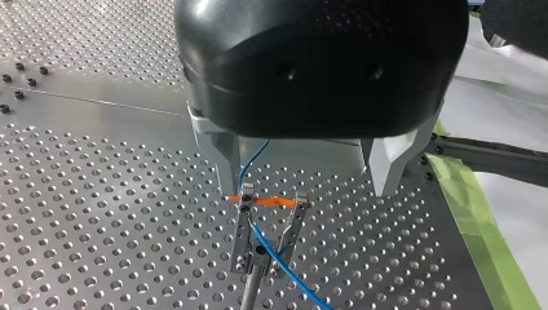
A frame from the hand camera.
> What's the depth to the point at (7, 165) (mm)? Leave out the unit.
381
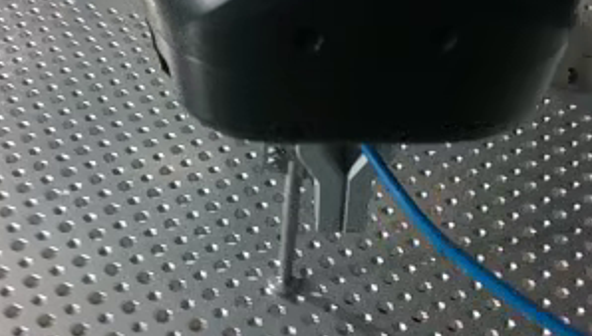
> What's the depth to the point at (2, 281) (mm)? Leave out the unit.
346
